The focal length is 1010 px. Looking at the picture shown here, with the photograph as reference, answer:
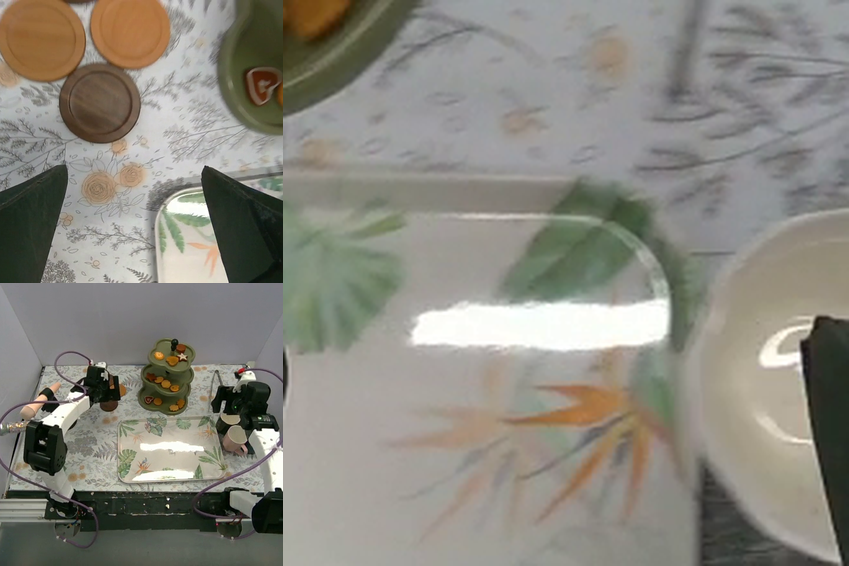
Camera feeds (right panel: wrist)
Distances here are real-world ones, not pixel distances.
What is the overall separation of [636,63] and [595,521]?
0.163 metres

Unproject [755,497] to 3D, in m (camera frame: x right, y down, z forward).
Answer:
(0.044, 0.050, 0.239)

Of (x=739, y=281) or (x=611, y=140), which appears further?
(x=611, y=140)

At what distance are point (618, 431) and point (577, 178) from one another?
0.287ft

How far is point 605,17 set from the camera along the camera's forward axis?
0.370m

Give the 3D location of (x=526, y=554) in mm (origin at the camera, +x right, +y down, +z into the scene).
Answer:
(-14, 91, 348)

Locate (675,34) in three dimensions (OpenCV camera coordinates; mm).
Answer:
(40, -91, 367)

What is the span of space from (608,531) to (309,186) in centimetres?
15.9

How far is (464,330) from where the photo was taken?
0.359 meters

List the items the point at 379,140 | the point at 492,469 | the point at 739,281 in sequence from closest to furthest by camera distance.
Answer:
the point at 739,281
the point at 492,469
the point at 379,140

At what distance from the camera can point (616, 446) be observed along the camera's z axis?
349 millimetres

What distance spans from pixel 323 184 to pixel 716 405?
0.180 m

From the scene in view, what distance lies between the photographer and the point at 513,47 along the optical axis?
0.373 metres

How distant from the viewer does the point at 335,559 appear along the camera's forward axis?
0.354 meters

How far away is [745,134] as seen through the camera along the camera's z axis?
1.181 feet

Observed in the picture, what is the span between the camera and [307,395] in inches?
14.25

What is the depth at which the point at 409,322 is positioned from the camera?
0.361 meters

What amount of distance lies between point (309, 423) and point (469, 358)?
0.061 meters

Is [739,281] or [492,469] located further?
[492,469]

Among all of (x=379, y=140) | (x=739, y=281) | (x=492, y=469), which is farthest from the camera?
(x=379, y=140)

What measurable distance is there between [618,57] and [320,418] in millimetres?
168

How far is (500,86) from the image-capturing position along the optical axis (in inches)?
14.64
